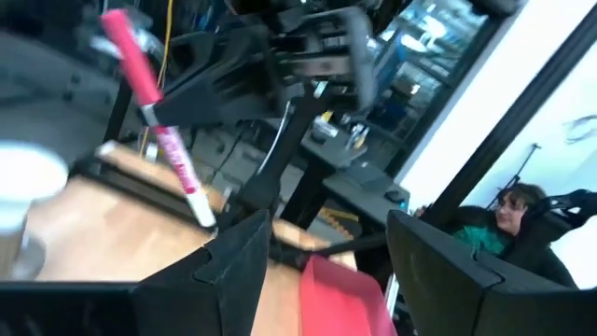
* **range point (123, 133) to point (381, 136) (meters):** 2.8
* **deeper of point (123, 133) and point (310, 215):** point (123, 133)
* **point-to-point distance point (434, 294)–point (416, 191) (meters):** 3.4
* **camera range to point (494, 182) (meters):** 3.2
